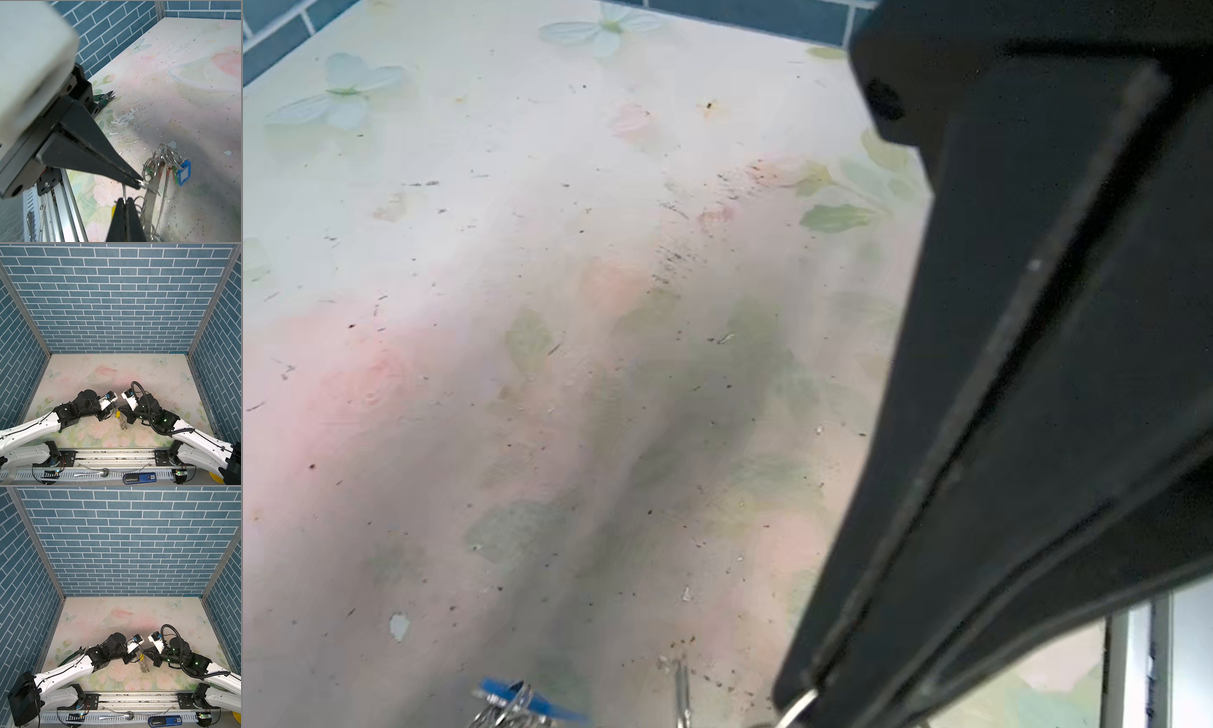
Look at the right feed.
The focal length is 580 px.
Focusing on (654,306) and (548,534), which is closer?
(548,534)

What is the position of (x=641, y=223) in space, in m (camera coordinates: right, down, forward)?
(-0.063, -0.089, 0.416)

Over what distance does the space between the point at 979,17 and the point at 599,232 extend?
1.180 feet

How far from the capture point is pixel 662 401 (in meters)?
0.329

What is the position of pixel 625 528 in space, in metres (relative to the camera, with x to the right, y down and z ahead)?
(-0.053, 0.079, 0.283)

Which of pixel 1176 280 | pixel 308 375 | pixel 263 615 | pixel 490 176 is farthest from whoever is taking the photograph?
pixel 490 176

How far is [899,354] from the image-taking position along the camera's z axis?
2.63 inches

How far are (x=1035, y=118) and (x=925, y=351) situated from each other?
0.94 inches

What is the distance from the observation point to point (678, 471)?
0.304 m

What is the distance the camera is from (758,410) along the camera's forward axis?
0.328 meters

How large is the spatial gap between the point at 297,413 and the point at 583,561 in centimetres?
19.4

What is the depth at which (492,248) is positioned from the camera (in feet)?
1.301

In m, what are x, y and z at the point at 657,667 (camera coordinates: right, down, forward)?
(-0.032, 0.128, 0.245)

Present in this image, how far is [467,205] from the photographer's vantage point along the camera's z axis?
0.422 meters

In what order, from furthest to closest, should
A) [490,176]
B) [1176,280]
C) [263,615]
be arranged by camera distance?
1. [490,176]
2. [263,615]
3. [1176,280]

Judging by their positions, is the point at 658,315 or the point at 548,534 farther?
the point at 658,315

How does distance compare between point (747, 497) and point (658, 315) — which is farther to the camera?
point (658, 315)

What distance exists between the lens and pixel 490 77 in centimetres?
51.9

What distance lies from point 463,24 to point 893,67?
0.614 meters

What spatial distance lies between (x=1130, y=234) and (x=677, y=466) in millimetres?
266

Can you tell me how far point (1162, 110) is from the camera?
2.33 inches

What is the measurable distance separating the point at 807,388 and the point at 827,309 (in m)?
0.060

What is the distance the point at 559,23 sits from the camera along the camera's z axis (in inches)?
22.57
